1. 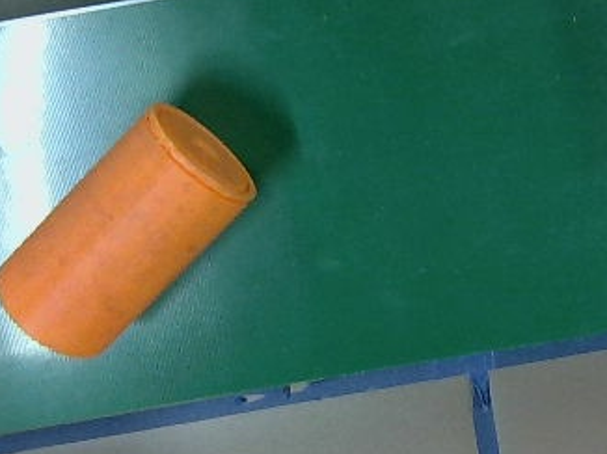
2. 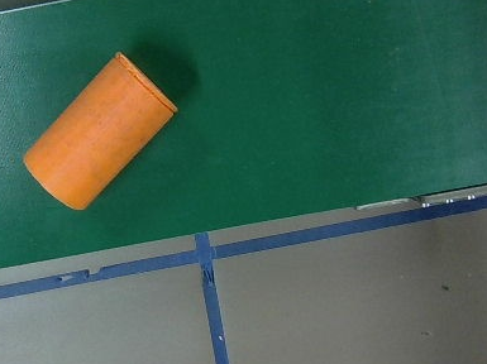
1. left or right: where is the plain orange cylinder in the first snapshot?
left
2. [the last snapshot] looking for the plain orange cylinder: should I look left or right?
left
